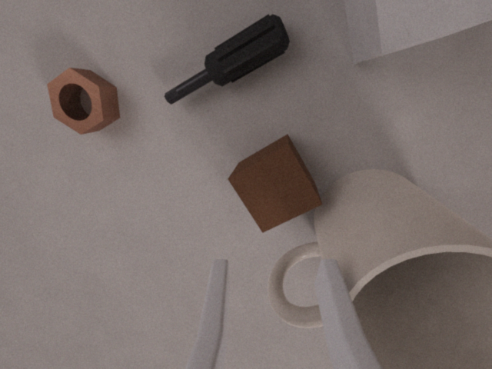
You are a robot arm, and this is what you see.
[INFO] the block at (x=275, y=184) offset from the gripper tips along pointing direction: 2 inches
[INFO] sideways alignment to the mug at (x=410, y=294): 4 inches right
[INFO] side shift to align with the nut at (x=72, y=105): 6 inches left
